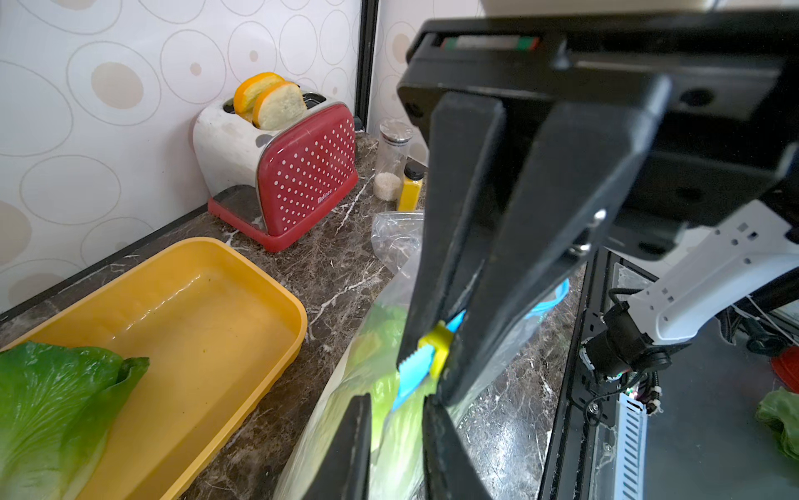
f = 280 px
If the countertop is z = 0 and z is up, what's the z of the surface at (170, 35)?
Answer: About 25.3 cm.
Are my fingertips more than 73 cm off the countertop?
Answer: No.
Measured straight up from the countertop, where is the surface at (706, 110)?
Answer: About 42.0 cm.
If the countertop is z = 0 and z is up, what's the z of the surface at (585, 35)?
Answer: About 42.4 cm.
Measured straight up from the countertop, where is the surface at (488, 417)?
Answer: About 0.0 cm.
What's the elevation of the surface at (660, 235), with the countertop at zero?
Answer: About 38.5 cm.
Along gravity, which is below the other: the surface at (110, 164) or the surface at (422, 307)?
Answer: The surface at (110, 164).
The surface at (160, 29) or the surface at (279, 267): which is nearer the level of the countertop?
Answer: The surface at (279, 267).
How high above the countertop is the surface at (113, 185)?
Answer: About 8.2 cm.
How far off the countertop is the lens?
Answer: About 43.7 cm.
